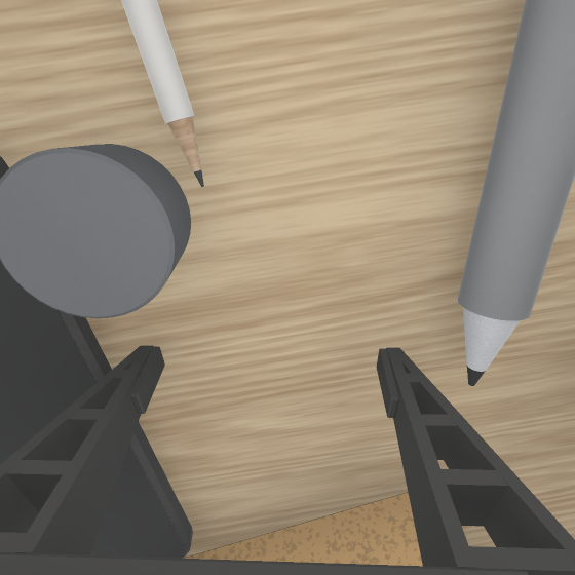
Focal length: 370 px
Is the marker @ (522, 183) nearer than 3.8 cm to the camera or not? (yes/no) No
Is the cylinder @ (91, 228) nearer than 3 cm to the camera or not? (yes/no) No
Is the spot at (428, 15) nearer than 4.5 cm to the camera or not? (yes/no) No
Is the spot at (371, 159) nearer than 15 cm to the camera or not? (yes/no) Yes
Is the spot at (217, 242) nearer than 30 cm to the camera or not? (yes/no) Yes
